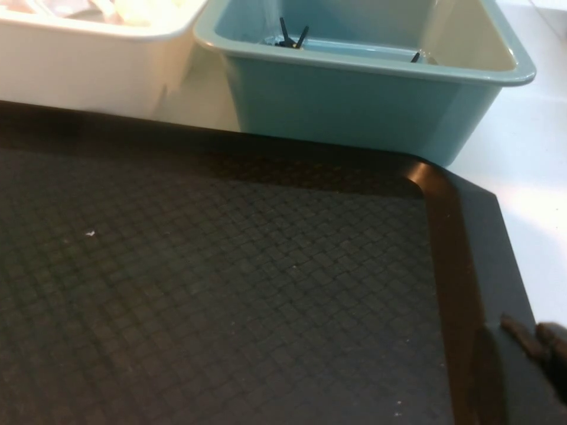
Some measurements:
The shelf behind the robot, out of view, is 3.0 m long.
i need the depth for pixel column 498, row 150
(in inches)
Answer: Roughly 17.3 inches
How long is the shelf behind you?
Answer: 3.0 m
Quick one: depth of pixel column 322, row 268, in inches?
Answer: Roughly 12.6 inches
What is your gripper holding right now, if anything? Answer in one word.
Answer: Nothing
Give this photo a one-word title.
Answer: Containers
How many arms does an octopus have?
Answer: Eight arms
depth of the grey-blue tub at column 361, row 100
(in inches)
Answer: Roughly 14.5 inches
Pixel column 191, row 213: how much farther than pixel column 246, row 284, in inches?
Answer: Roughly 1.9 inches
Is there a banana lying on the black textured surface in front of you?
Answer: No, there is no banana on it.
